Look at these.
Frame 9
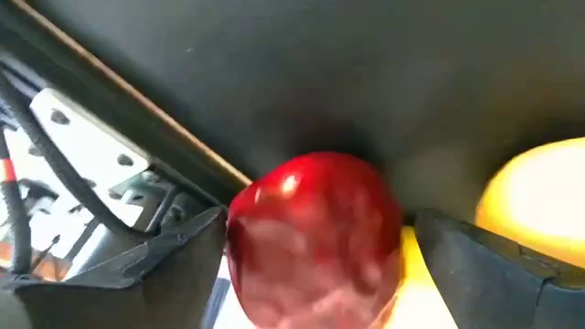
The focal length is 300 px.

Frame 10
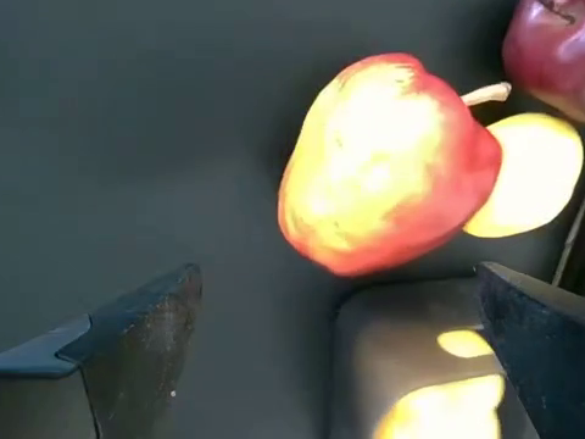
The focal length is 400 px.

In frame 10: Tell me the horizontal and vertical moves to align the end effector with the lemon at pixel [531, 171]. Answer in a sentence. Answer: To face the lemon at pixel [531, 171] head-on, the hand should translate 9.4 cm to the right and 1.2 cm up.
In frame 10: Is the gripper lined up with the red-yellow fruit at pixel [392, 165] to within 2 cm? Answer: No.
